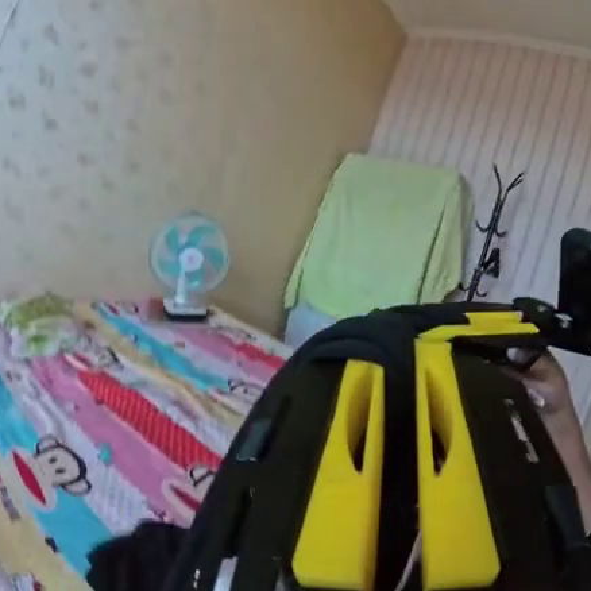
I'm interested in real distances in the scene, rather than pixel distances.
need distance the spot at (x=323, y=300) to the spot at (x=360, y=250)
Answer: 0.37 m
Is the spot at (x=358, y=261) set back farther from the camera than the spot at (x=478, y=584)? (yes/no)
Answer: yes
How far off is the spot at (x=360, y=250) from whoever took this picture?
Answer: 2.22 m
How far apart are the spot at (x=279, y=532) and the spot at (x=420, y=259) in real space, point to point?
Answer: 2.11 m
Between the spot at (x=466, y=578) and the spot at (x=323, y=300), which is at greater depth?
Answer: the spot at (x=323, y=300)
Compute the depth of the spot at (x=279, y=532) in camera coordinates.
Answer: 0.07 m
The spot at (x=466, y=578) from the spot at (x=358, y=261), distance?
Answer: 2.20 m
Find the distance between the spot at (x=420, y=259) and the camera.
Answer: 2.04 m
